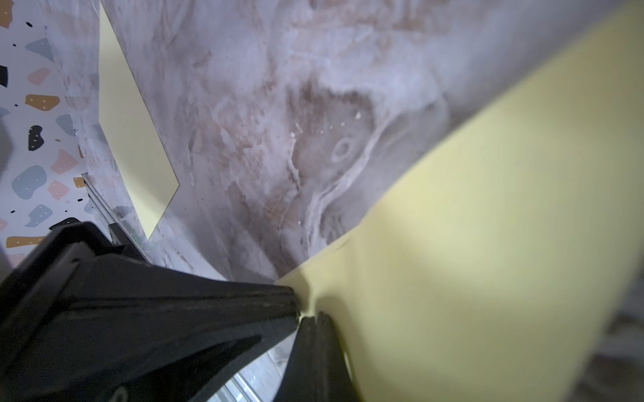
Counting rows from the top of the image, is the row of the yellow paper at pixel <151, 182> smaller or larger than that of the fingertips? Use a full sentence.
The row number is smaller for the yellow paper at pixel <151, 182>.

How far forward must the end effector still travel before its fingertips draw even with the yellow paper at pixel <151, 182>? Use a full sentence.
The fingertips would draw even with the yellow paper at pixel <151, 182> after a forward move of 11.8 centimetres.

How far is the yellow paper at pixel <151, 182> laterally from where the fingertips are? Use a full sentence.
Taken left-right from the claw, the yellow paper at pixel <151, 182> is located 14.7 centimetres left.

